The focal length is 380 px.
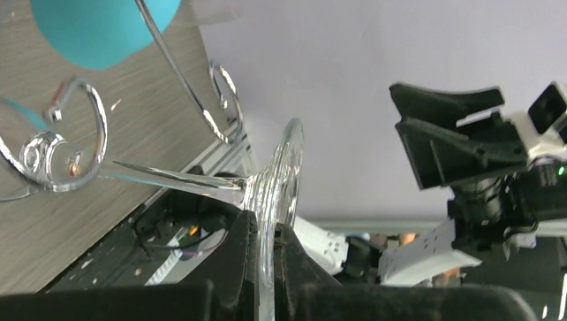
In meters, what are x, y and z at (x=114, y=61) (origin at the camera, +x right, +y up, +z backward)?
(-0.137, 0.080, -0.309)

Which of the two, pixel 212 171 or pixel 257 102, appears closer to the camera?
pixel 212 171

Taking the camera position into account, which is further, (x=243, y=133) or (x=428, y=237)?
(x=243, y=133)

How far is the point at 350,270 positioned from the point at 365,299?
660 millimetres

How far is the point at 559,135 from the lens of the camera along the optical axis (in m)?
0.371

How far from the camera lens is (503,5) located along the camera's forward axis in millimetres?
635

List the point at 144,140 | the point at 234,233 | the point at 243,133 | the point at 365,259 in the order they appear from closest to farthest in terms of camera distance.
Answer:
the point at 234,233, the point at 144,140, the point at 365,259, the point at 243,133

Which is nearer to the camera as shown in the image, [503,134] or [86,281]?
[503,134]

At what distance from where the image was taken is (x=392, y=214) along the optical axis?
891 mm

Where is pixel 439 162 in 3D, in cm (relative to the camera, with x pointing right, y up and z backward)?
(15.3, -0.2, -37.6)

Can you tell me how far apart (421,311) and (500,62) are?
763 mm

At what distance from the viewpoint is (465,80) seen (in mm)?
707

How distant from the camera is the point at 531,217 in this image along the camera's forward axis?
40.0 cm

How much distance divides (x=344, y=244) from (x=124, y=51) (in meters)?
0.489

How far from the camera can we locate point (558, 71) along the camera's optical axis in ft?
2.152

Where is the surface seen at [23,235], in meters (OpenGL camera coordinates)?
(-0.296, -0.085, -0.423)

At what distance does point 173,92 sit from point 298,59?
10.24 inches

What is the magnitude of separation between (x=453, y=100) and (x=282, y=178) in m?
0.322

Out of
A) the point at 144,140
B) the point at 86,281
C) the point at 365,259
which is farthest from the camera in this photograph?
the point at 365,259

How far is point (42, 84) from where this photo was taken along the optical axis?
0.461 meters

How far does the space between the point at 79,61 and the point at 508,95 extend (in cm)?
69.6

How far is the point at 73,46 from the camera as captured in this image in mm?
280

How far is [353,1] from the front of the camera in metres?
0.700
